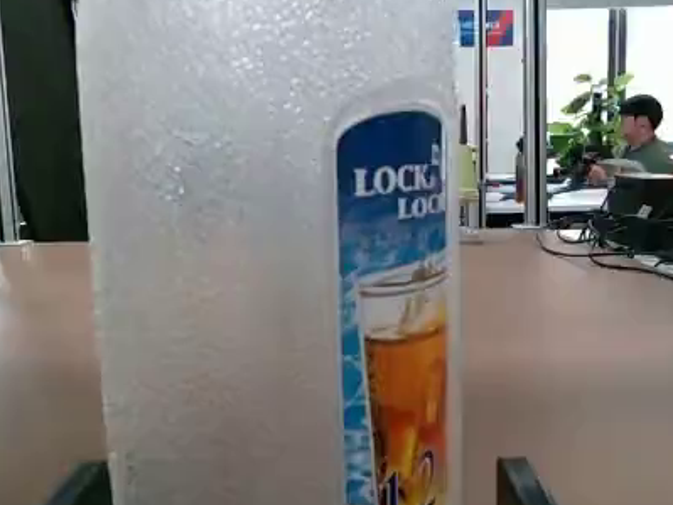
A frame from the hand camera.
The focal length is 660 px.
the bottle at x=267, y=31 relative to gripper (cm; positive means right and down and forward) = -0.6, -9.6, -2.4
